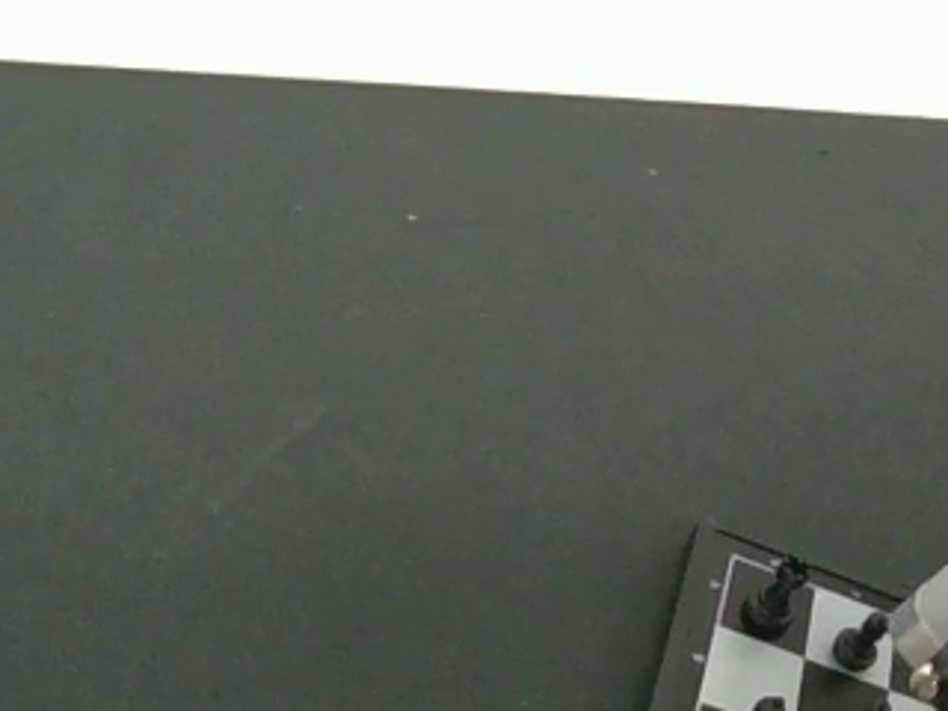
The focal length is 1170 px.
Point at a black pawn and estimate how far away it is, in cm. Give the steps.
Location: (768, 608)
Endpoints: (748, 632), (806, 573)
Size in pixels = √((806 − 748)² + (632 − 573)²) = 83 px
Physical size ≈ 2.8 cm
Distance = focal length × physical size / size in pixels = 1170 × 2.8 / 83 = 39.5 cm
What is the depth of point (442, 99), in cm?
56.6
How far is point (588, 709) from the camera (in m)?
0.38
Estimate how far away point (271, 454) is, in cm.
40.1
